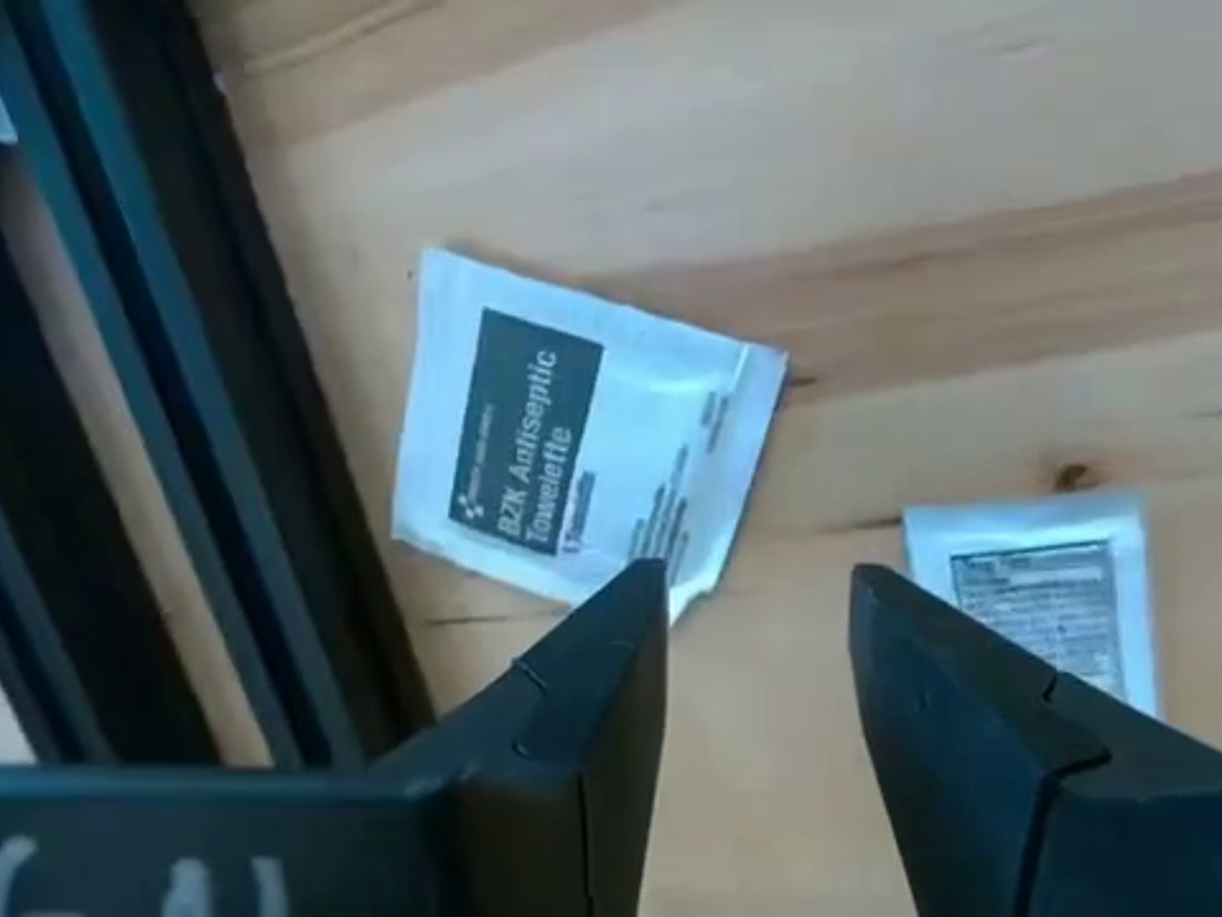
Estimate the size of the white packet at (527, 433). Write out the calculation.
Physical span ≈ 5.6 cm
Endpoints: (409, 398), (743, 498)
Span in the image = √((743 − 409)² + (498 − 398)²) = 349 px
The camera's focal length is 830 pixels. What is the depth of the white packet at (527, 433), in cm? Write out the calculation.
Depth = focal length × physical span ÷ span in the image = 830 × 5.6 ÷ 349 = 13.3 cm
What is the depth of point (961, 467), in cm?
11.5
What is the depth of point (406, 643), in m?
0.144
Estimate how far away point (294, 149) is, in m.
0.125
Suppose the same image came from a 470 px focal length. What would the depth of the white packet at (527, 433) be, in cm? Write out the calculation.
Depth = focal length × physical span ÷ span in the image = 470 × 5.6 ÷ 349 = 7.5 cm
